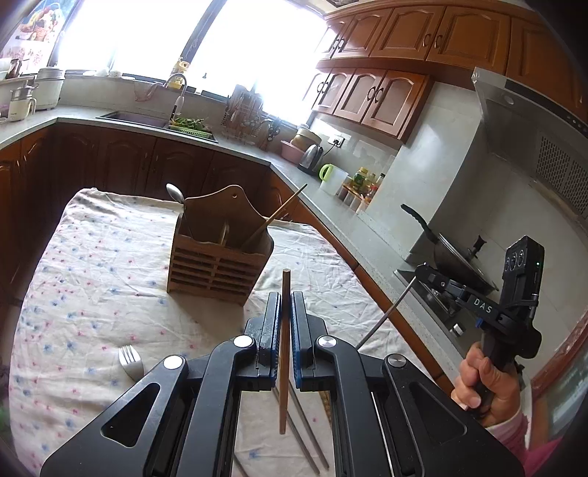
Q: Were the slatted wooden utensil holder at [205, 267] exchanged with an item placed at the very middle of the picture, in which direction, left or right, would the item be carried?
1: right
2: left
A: 2
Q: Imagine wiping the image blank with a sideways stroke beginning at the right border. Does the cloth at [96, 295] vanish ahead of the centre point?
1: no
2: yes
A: 1
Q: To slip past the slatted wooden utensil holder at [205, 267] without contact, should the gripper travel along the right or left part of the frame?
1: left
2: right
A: 2
